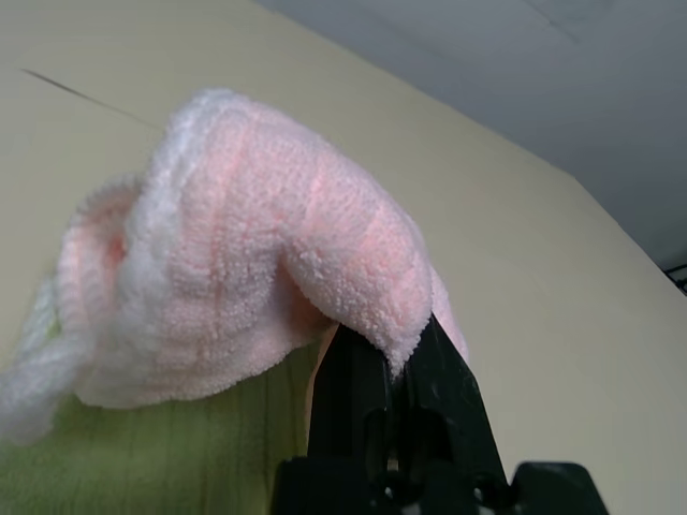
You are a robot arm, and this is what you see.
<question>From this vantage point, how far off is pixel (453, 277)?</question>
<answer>About 424 millimeters</answer>
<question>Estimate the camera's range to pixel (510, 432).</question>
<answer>About 303 millimeters</answer>
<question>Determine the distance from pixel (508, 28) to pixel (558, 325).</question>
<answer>About 876 millimeters</answer>
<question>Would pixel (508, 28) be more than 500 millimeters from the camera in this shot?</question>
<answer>Yes</answer>
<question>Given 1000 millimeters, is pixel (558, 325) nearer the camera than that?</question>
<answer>Yes</answer>
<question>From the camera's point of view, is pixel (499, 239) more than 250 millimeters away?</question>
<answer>Yes</answer>
